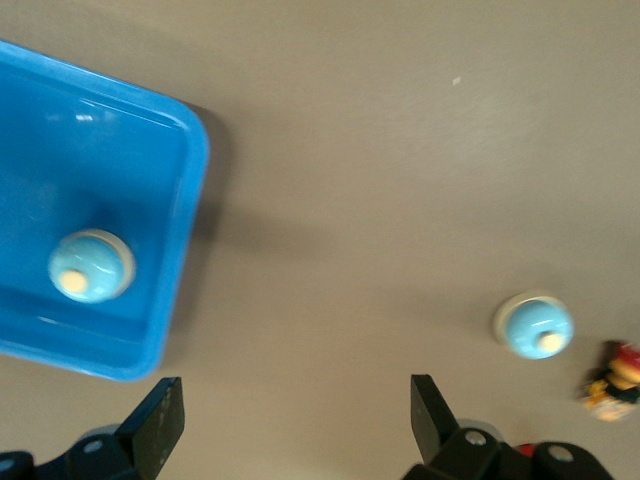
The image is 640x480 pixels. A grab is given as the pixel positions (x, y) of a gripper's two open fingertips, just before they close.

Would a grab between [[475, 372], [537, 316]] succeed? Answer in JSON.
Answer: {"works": false, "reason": "finger_hits_object"}

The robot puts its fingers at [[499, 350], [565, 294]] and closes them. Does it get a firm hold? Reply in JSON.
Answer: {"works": true}

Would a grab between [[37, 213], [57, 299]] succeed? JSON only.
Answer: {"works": false, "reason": "misses"}

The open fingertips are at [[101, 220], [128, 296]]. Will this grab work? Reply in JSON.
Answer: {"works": true}

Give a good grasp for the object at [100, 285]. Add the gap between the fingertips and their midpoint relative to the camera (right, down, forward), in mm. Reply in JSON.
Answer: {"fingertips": [[65, 224], [130, 297]], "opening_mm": 84, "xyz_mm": [-200, 19, 345]}

